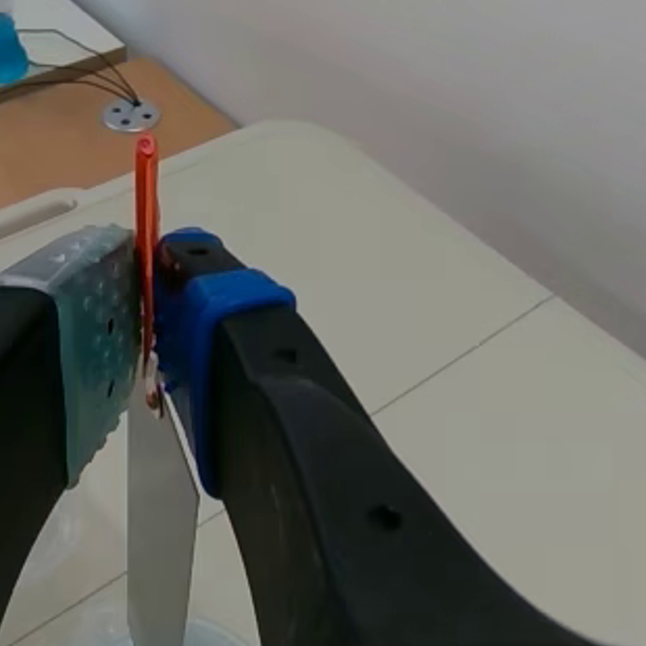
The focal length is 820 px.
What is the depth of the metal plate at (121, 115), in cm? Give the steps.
True size ≈ 7.4 cm
Opposite edges: (102, 114), (159, 118)
Apparent size = sqrt((159 - 102)^2 + (118 - 114)^2) = 57 px
Depth = focal length * true size / apparent size = 820 * 7.4 / 57 = 106.5 cm
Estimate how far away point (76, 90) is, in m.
1.109
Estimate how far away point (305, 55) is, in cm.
89.8
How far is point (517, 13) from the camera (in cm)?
66.0
